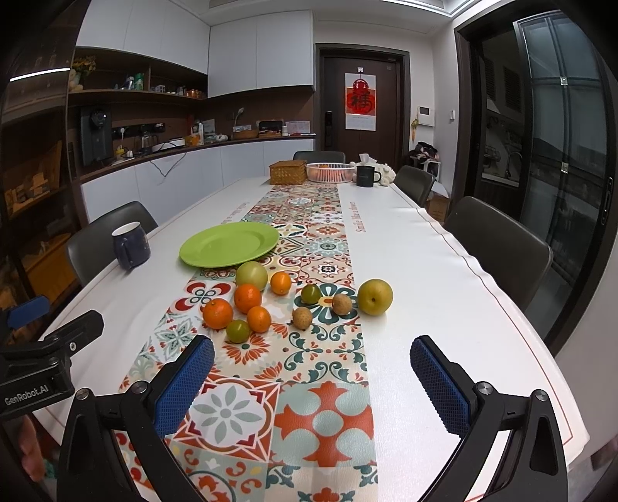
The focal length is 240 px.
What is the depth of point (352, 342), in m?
0.274
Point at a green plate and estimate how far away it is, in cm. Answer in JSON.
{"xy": [228, 245], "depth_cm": 49.6}
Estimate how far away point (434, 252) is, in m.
0.475
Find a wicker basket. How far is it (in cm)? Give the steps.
Position in the image: (284, 171)
Edge pixels: (270, 172), (306, 172)
Size in the image = 306 − 270 = 36 px
Physical size ≈ 16.9 cm
Depth = focal length × physical size / size in the image = 240 × 16.9 / 36 = 112.7 cm
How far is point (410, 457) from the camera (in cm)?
14.5
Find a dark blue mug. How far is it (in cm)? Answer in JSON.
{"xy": [131, 250], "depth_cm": 40.8}
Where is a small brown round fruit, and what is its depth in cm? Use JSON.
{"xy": [342, 302], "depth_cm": 30.3}
